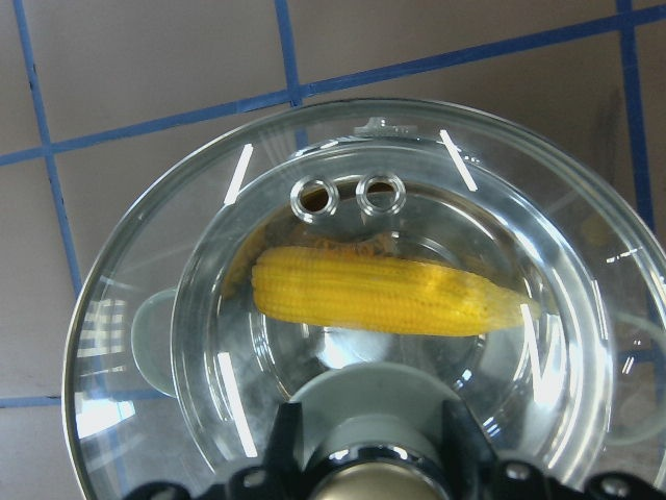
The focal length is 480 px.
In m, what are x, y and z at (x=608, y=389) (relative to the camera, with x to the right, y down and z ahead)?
(0.125, 0.066, 0.222)

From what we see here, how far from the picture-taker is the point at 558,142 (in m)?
0.36

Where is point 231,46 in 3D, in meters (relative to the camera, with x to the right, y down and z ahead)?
(-0.090, -0.167, 0.399)

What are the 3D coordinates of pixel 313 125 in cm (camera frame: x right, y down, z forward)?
(-1.1, -5.4, 21.3)

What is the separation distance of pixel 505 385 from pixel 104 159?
0.38 m

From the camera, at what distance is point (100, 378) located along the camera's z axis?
0.22 m

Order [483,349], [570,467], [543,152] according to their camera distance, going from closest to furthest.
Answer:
[543,152]
[570,467]
[483,349]

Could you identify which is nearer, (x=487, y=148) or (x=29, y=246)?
(x=487, y=148)

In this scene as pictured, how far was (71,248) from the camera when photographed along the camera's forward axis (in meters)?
0.46

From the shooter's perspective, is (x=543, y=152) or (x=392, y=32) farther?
(x=392, y=32)

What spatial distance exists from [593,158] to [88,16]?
437 millimetres

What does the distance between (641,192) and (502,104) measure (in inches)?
4.68

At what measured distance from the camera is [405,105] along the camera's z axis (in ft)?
0.69

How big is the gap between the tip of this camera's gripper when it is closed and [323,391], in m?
0.02

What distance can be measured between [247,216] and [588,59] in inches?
10.86

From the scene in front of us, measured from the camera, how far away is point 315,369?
277 millimetres

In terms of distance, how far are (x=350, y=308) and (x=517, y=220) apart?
0.10 meters

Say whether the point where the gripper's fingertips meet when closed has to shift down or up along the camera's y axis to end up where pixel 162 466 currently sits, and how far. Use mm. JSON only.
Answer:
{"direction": "down", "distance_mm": 52}

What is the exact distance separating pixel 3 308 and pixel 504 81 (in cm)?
51.4

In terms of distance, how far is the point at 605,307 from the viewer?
0.22 m

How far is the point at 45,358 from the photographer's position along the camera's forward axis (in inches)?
18.92

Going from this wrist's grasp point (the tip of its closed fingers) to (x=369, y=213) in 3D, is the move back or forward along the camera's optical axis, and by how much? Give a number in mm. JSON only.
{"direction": "forward", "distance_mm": 89}

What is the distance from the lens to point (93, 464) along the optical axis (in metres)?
0.21

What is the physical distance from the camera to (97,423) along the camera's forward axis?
220mm

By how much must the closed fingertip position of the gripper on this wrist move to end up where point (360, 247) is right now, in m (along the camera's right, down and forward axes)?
(0.001, -0.060, 0.103)

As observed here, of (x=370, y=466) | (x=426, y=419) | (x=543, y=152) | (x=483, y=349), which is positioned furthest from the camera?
(x=483, y=349)
